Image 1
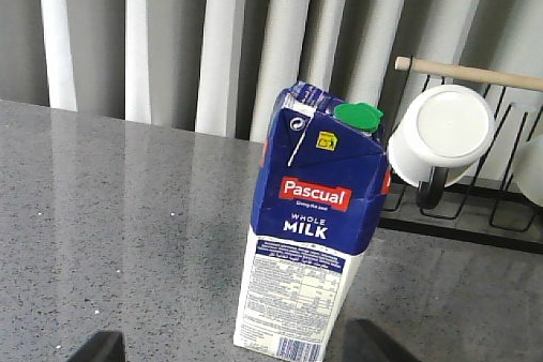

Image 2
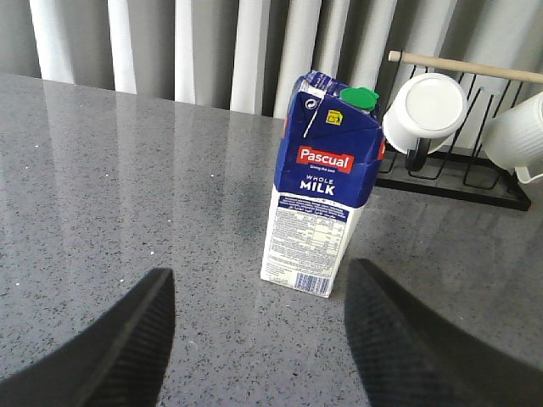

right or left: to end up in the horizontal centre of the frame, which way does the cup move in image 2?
left

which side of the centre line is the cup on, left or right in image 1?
right

